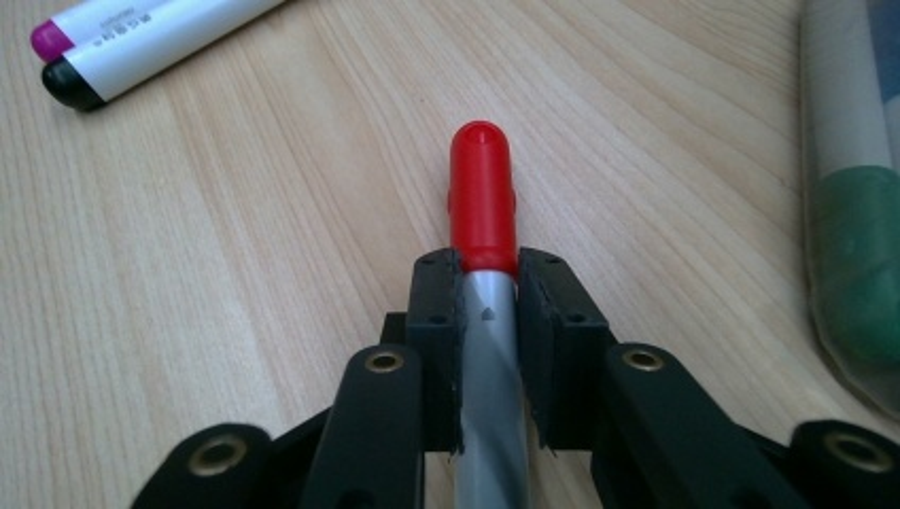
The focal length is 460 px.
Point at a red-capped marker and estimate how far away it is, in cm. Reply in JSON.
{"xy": [482, 196], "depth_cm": 9.9}
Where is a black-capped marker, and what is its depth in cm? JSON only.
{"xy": [130, 64], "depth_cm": 13.7}
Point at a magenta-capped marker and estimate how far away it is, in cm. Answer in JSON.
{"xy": [52, 39], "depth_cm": 13.8}
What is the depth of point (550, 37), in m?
0.161
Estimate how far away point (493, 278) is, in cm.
9.2
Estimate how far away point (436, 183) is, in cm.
13.3
